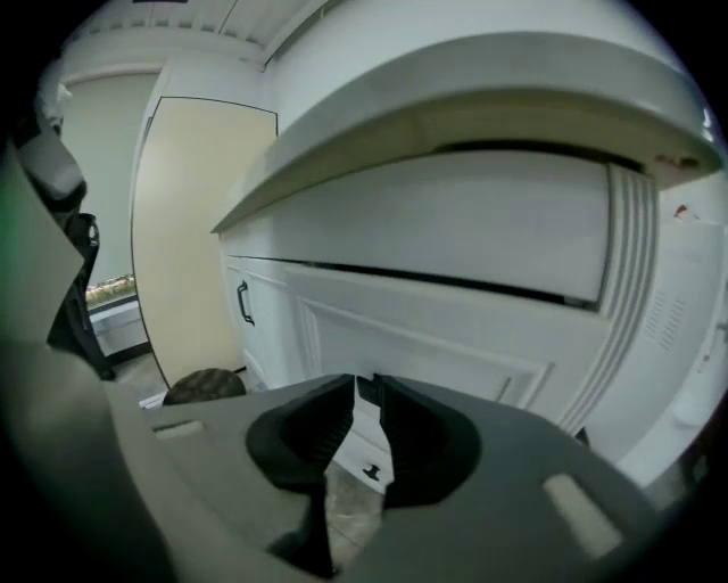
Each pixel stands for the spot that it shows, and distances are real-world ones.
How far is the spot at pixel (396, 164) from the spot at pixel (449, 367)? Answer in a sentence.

The segment joining the spot at pixel (396, 164) and the spot at pixel (449, 367) has a length of 15.6 cm.

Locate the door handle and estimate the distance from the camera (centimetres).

(243, 301), 42.4 cm

